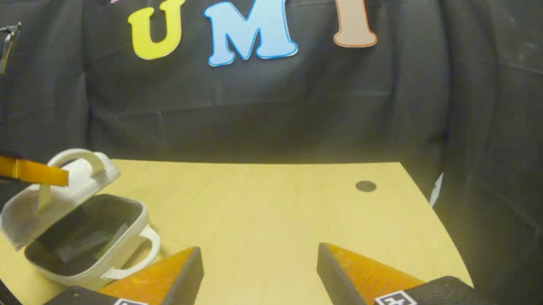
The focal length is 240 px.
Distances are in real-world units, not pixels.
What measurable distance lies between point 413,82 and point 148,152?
1180 mm

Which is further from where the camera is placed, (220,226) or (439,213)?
(439,213)

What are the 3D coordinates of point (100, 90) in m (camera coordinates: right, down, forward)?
(-0.922, -0.379, 0.983)

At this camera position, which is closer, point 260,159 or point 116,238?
point 116,238

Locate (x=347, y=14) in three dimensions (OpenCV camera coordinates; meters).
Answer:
(0.268, -0.530, 0.640)

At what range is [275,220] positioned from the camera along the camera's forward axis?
484mm

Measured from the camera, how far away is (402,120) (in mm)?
718

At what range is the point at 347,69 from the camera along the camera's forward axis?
2.341 feet

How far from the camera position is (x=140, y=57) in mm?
885

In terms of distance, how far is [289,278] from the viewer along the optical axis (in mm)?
331

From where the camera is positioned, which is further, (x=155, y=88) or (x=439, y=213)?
(x=155, y=88)

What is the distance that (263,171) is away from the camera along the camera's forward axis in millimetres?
706

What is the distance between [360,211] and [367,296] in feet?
1.422

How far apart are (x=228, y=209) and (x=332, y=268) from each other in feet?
1.464

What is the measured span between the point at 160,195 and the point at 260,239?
0.348 m

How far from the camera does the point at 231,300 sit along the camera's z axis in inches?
11.50

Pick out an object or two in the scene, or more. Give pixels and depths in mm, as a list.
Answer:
- white suitcase (79, 245): 341 mm

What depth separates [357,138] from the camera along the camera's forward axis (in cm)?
78.4
